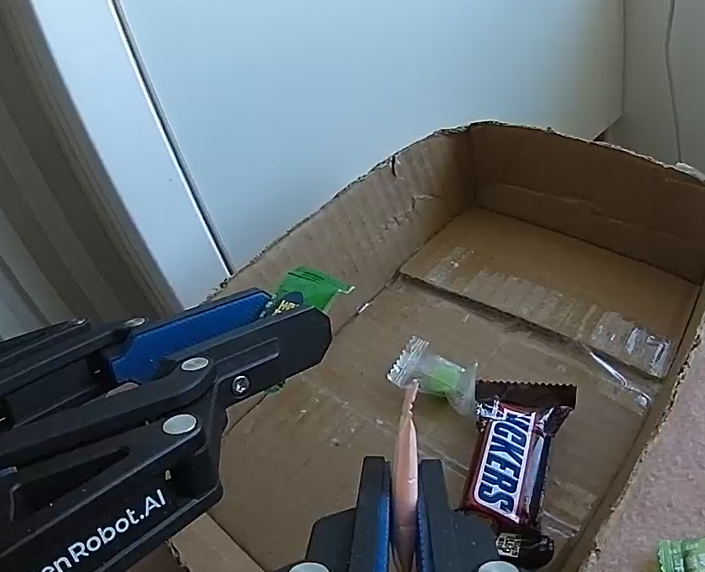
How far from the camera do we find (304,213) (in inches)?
13.24

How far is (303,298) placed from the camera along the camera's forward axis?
164 mm

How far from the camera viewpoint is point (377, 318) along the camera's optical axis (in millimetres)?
260

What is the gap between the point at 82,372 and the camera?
5.42 inches

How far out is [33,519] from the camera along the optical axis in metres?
0.071

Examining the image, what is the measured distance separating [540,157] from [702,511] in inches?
7.72

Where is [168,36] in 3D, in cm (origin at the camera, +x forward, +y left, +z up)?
(23.0, 9.5, 12.9)

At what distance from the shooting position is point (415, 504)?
3.96 inches

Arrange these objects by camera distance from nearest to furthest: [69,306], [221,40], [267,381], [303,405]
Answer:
[267,381], [303,405], [221,40], [69,306]

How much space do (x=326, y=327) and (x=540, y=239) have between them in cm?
17.2

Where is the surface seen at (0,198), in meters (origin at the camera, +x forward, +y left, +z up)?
(0.303, 0.252, 0.069)

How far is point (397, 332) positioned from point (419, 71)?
0.709 feet

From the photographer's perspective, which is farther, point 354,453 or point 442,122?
point 442,122

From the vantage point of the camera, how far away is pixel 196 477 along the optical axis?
3.68 inches

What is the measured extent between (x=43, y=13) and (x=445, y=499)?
243 millimetres

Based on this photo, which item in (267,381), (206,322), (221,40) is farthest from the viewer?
(221,40)

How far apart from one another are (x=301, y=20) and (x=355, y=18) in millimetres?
42

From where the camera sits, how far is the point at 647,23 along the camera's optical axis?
20.63 inches

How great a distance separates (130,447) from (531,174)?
0.832ft

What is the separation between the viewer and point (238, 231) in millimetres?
305

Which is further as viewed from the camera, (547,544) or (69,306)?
(69,306)

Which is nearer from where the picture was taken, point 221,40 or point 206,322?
point 206,322

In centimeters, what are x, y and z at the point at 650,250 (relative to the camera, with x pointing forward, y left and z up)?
(24.0, -15.6, 2.2)
